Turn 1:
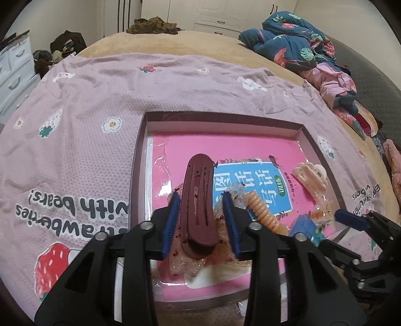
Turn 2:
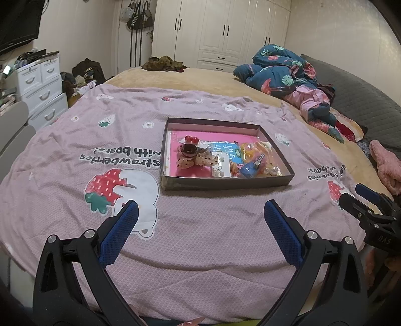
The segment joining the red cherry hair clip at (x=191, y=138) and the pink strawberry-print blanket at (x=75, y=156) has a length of 30cm.
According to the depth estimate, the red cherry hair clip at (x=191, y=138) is 36cm from the camera.
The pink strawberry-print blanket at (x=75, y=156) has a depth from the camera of 30cm.
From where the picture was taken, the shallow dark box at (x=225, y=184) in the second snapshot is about 29cm away.
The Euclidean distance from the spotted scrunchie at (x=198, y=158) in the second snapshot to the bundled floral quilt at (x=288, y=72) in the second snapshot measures 120cm.
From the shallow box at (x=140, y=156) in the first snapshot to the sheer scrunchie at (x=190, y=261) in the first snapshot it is 13cm.
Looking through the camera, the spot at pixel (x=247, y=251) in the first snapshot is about 6cm away.
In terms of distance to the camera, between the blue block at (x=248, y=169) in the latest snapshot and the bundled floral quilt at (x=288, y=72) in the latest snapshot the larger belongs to the bundled floral quilt.
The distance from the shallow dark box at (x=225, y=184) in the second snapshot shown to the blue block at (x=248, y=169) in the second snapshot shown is 7cm.
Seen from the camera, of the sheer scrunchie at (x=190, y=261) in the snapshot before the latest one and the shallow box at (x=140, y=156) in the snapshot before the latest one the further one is the shallow box.
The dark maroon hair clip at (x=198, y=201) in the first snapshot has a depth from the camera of 14cm.
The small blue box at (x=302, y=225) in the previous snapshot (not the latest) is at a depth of 15cm.
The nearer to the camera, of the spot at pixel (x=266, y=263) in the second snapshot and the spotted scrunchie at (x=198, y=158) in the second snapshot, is the spot at pixel (x=266, y=263) in the second snapshot.
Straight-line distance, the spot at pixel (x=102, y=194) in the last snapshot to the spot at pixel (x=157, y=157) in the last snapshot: 15cm.
